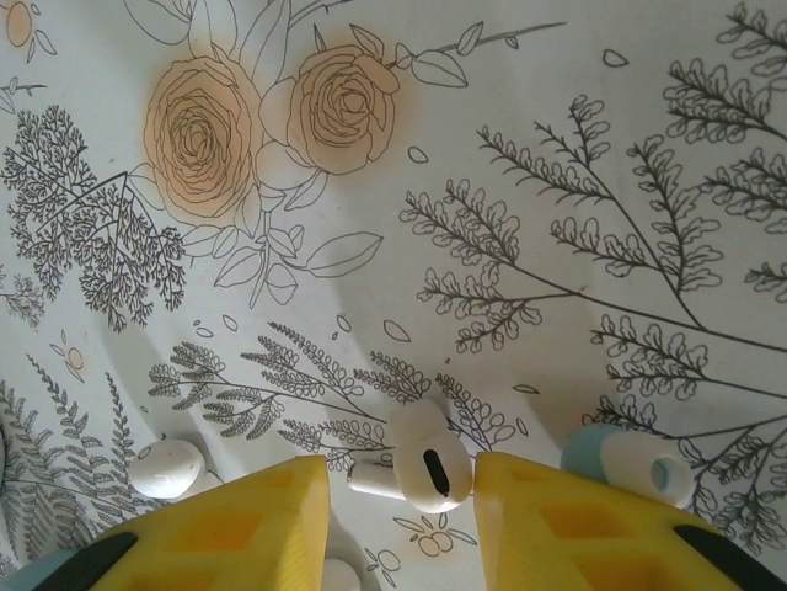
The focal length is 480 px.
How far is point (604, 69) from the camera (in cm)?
7.9
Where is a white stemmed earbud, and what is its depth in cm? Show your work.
Location: (167, 470)
Edge pixels: (132, 484), (204, 458)
Size in pixels = √((204 - 132)² + (484 - 458)²) = 77 px
Physical size ≈ 2.0 cm
Depth = focal length × physical size / size in pixels = 480 × 2.0 / 77 = 12.5 cm
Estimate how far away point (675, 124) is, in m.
0.076
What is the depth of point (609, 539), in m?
0.061
